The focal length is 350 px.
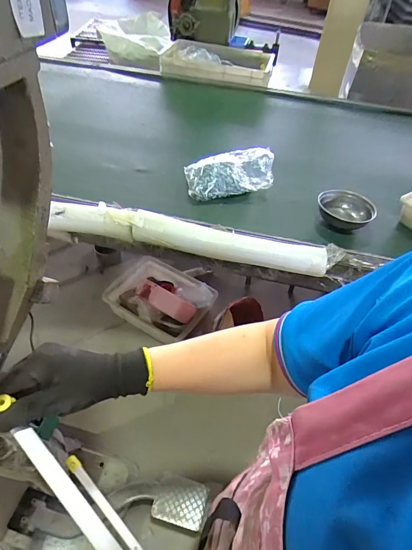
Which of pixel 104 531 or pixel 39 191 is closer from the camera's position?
pixel 39 191

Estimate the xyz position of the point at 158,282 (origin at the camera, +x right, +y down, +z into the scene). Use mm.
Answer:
(-271, 40, 2016)

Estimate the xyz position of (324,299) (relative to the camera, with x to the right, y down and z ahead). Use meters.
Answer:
(0.119, 0.025, 0.355)

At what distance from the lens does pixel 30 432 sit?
1.124ft

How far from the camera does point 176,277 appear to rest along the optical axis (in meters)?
2.017

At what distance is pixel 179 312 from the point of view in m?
1.708

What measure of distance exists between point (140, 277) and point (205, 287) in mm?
423

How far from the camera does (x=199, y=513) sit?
1.083 meters

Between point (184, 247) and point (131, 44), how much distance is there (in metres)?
2.200

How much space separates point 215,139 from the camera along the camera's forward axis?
58.63 inches

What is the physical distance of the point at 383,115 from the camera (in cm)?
154.6

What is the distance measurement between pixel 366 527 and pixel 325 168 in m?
1.442

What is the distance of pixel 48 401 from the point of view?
1.118 ft

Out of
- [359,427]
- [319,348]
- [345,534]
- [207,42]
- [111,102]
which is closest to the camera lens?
[345,534]

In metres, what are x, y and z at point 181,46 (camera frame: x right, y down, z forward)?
(-0.141, -1.293, 1.991)

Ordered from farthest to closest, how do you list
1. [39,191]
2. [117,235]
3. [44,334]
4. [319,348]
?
1. [44,334]
2. [117,235]
3. [319,348]
4. [39,191]

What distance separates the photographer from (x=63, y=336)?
1680 millimetres

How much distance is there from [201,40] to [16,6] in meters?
2.320

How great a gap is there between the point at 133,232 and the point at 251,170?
436mm

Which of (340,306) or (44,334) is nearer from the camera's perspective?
(340,306)

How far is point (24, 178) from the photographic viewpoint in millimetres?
262

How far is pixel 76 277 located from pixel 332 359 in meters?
2.030

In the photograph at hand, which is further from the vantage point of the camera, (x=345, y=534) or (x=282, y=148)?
(x=282, y=148)
